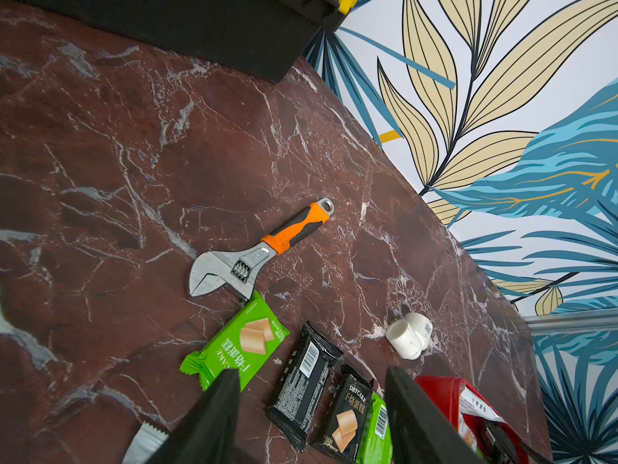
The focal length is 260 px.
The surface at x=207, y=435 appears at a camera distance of 0.068 metres.
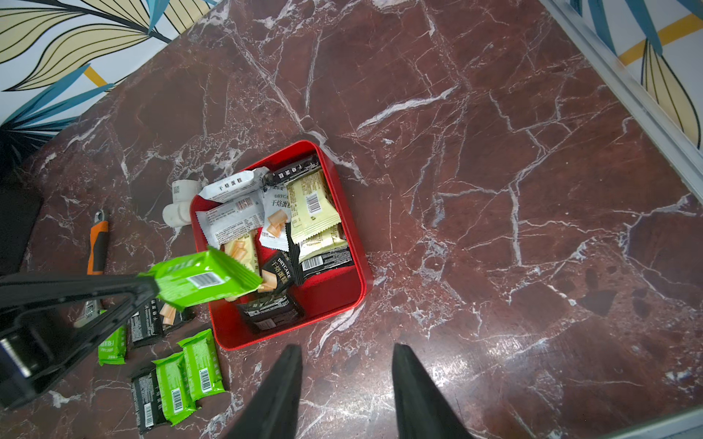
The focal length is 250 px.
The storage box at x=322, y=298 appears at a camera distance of 0.312 metres.
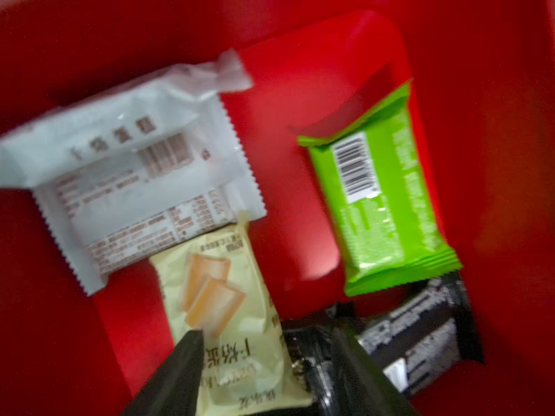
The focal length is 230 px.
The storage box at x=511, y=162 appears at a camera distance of 0.083 metres.
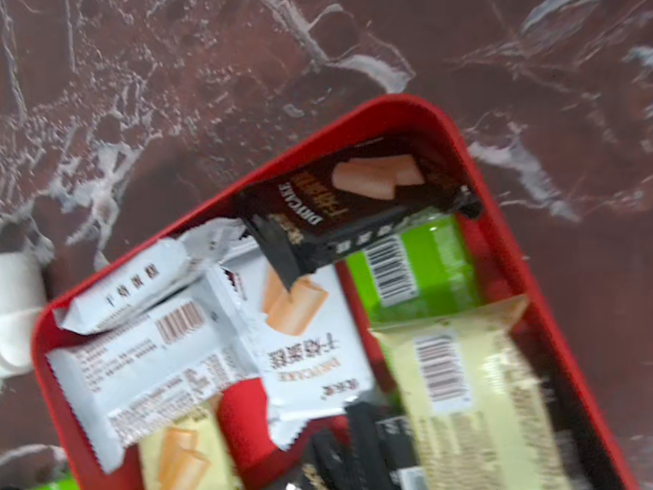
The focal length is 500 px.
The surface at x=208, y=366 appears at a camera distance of 0.217 metres.
